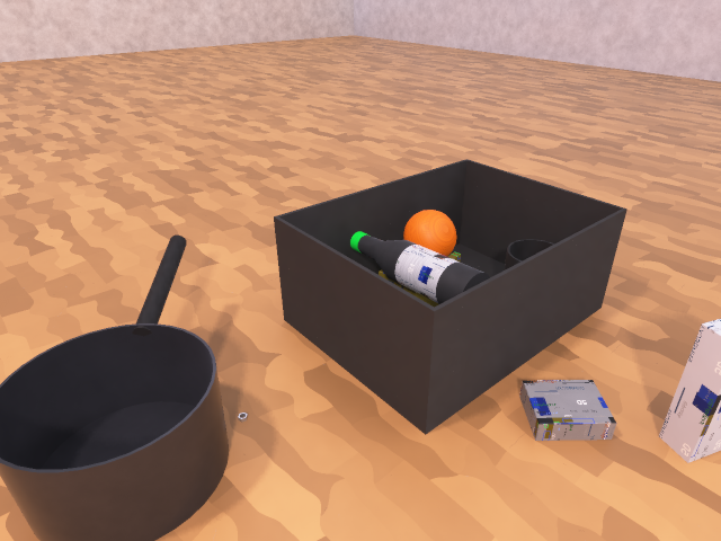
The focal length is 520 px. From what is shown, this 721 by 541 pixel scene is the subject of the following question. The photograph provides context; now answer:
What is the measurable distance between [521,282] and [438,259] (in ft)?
0.361

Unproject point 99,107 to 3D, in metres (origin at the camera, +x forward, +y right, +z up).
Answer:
(2.046, -0.999, 0.626)

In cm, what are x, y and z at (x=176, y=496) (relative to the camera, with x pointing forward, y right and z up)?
(48.3, -16.8, -20.7)

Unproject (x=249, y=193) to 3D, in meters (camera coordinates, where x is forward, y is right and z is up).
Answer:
(1.251, -0.263, 0.184)

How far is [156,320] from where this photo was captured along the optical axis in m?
0.606

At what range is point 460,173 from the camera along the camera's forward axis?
0.921 metres

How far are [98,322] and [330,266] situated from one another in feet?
1.303

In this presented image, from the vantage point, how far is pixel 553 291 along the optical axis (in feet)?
2.189

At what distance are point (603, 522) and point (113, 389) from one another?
545 mm

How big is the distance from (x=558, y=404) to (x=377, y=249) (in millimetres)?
311

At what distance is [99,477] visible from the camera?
428 millimetres

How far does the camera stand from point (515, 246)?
2.543 ft

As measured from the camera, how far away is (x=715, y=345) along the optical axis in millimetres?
488

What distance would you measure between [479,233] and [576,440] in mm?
460

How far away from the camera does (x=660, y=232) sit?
104.4 centimetres

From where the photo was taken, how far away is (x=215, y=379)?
515mm

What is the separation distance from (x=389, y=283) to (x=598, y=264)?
14.27 inches

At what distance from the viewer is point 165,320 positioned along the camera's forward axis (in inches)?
31.33
